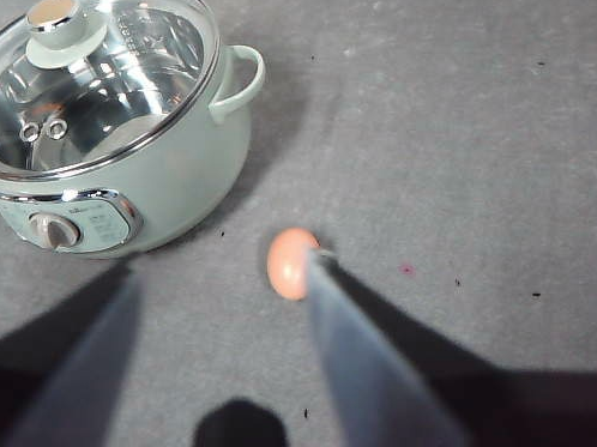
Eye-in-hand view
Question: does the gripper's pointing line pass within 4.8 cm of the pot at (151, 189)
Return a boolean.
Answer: False

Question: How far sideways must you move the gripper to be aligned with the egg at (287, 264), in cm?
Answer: Right 4.1 cm.

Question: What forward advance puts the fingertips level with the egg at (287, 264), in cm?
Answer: About 23.7 cm.

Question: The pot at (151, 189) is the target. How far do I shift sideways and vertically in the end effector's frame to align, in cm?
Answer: Left 6.2 cm, down 9.9 cm.

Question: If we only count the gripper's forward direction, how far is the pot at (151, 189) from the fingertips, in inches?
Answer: About 10.2 in.

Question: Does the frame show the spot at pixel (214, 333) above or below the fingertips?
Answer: Below.

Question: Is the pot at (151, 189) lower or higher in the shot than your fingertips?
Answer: Higher.

